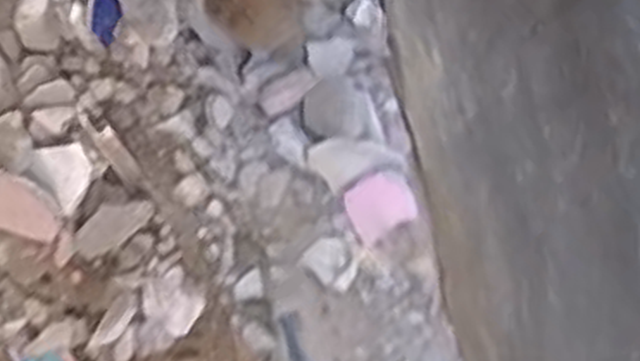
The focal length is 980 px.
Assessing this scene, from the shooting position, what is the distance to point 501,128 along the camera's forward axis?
0.81 metres

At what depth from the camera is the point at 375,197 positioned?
1156 mm

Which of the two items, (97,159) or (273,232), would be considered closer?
(97,159)

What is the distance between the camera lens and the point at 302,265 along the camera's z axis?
119.2 centimetres

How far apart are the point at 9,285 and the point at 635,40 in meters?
0.81

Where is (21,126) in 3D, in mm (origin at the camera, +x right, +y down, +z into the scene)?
(-322, -57, 1036)

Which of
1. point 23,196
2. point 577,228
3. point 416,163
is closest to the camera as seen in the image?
point 577,228

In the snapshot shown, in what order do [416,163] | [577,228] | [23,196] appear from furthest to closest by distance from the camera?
[416,163]
[23,196]
[577,228]

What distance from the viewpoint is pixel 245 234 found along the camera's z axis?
3.858 feet

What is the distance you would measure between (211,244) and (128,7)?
0.30 metres

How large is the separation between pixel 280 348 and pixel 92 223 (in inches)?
11.17

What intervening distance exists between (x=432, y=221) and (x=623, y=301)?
52.4cm

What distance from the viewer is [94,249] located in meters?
1.08

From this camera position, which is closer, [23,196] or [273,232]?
[23,196]

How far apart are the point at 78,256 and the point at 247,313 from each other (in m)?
0.22

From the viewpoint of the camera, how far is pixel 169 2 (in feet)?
3.47

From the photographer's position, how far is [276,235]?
1.19 metres

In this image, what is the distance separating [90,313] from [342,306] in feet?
0.99

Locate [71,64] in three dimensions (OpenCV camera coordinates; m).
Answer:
(-0.274, -0.127, 1.060)

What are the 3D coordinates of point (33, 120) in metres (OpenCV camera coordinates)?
(-0.307, -0.065, 1.032)

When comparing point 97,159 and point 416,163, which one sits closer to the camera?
point 97,159

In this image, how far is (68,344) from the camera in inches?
43.74

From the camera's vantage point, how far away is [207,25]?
3.484ft
